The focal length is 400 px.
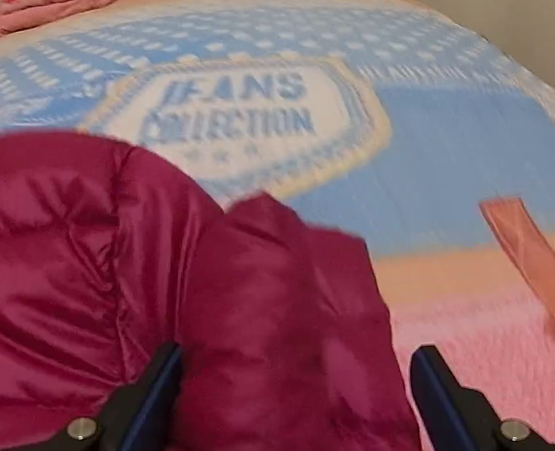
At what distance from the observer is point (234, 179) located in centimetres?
31.0

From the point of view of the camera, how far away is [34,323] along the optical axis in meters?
0.097

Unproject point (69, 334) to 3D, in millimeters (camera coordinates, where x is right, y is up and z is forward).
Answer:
(-60, -30, 100)

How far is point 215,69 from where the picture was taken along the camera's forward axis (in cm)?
49.0

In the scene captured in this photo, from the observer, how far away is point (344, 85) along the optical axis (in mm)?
446

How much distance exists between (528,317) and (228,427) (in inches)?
8.36

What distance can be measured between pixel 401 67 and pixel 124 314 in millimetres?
512

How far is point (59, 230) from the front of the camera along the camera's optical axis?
0.376 feet

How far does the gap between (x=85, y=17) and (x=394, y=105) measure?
0.912 m

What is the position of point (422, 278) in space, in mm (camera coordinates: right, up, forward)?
(90, -32, 232)

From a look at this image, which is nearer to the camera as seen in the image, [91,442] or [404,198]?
[91,442]

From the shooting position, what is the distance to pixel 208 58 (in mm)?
525

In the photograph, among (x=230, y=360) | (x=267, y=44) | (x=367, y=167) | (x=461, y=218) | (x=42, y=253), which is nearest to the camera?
(x=230, y=360)

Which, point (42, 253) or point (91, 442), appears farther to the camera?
point (42, 253)

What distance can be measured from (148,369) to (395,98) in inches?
16.36

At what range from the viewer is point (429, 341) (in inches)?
7.81

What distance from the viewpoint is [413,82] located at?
463 mm

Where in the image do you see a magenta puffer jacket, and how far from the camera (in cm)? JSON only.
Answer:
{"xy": [152, 324], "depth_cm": 10.7}
